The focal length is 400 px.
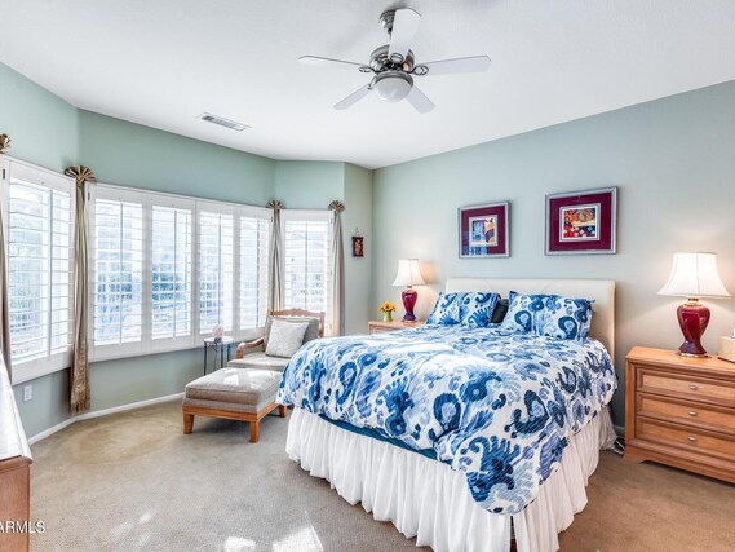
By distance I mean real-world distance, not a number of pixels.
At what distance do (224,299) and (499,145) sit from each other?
3542 millimetres

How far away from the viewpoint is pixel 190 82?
3105 mm

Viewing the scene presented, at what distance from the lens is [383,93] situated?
2500mm

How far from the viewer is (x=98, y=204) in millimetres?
3785

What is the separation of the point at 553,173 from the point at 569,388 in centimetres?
249

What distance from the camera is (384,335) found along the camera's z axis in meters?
3.13

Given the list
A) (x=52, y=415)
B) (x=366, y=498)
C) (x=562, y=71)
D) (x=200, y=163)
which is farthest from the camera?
(x=200, y=163)

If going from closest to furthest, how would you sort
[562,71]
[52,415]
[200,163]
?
1. [562,71]
2. [52,415]
3. [200,163]

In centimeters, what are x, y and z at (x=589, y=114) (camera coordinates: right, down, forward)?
(204, -148, 365)

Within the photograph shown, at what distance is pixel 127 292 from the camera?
3935 millimetres

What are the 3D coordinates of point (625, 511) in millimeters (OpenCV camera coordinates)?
(1517, 1379, 2340)

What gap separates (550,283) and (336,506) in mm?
2770

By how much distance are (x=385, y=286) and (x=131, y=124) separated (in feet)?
11.3

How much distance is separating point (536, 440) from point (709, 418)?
177 centimetres

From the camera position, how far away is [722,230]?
3059 mm

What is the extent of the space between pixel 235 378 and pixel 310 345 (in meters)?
1.03

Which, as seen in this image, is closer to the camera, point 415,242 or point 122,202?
point 122,202

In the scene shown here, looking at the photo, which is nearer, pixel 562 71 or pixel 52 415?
pixel 562 71

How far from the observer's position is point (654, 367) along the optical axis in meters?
2.88

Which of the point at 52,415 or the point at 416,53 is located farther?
the point at 52,415

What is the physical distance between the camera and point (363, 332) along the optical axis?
5.57m

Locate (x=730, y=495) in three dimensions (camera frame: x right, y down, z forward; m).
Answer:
(2.29, 1.39, 2.52)

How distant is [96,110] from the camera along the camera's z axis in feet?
12.2
